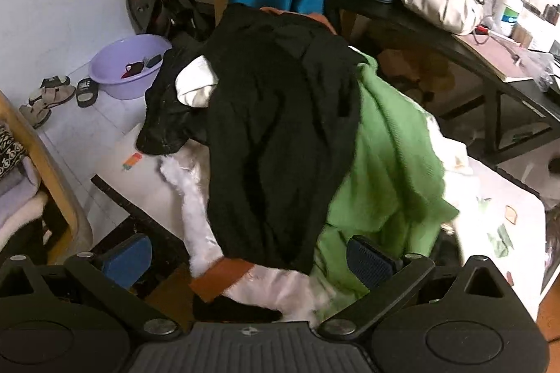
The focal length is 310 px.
Moving the ribbed green knit at <392, 163> the least distance sideways to touch a side border, which border, right or left, would it touch? Answer: right
Would the ribbed green knit at <392, 163> have a bigger row number than the rust-brown cuff at <224, 275> in an image array where row 0 is the top? Answer: no
Pushing the ribbed green knit at <392, 163> away from the rust-brown cuff at <224, 275>: left or right, camera view? Answer: right
